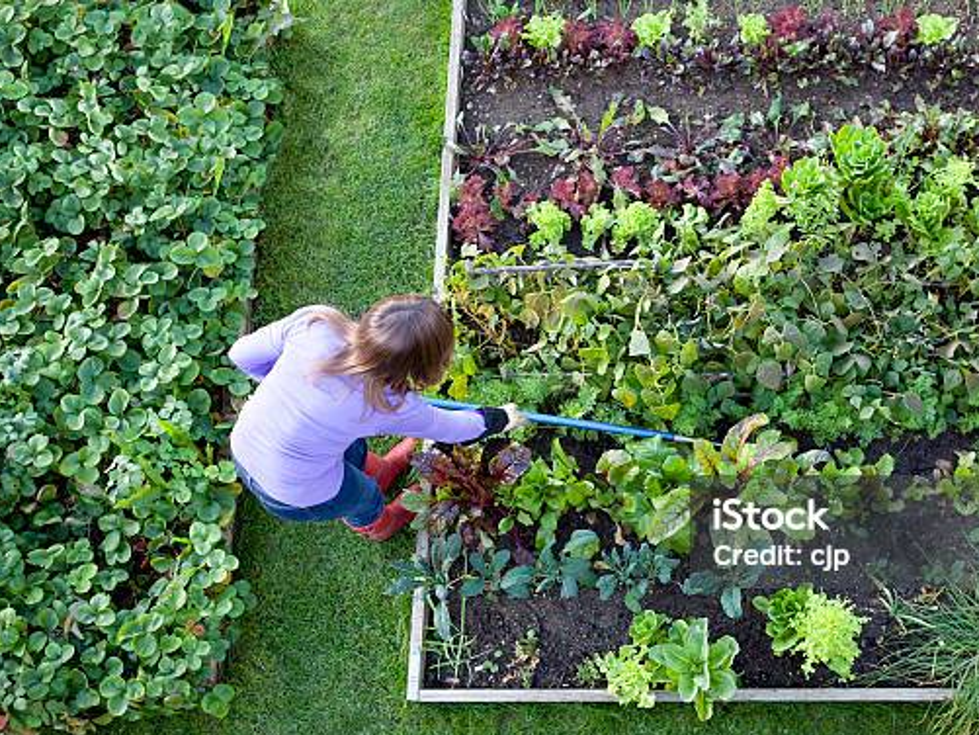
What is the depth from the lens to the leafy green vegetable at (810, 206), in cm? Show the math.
Edges: (807, 157), (819, 244)
Actual size across the view ≈ 33.6 cm
Size in pixels = √((819 − 807)² + (244 − 157)²) = 88 px
Focal length ≈ 1110 px
Distance = focal length × actual size ÷ size in pixels = 1110 × 33.6 ÷ 88 = 423.8 cm
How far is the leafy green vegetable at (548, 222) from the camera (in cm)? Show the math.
Edges: (548, 200), (548, 250)
Actual size across the view ≈ 19.8 cm
Size in pixels = 250 − 200 = 50 px
Distance = focal length × actual size ÷ size in pixels = 1110 × 19.8 ÷ 50 = 439.6 cm
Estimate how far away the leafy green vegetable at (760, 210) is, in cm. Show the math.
Edges: (772, 183), (745, 239)
Actual size across the view ≈ 24.0 cm
Size in pixels = √((772 − 745)² + (239 − 183)²) = 62 px
Distance = focal length × actual size ÷ size in pixels = 1110 × 24.0 ÷ 62 = 429.7 cm
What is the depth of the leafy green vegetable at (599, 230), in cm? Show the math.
Edges: (605, 207), (583, 248)
Actual size across the view ≈ 18.4 cm
Size in pixels = √((605 − 583)² + (248 − 207)²) = 47 px
Distance = focal length × actual size ÷ size in pixels = 1110 × 18.4 ÷ 47 = 434.6 cm
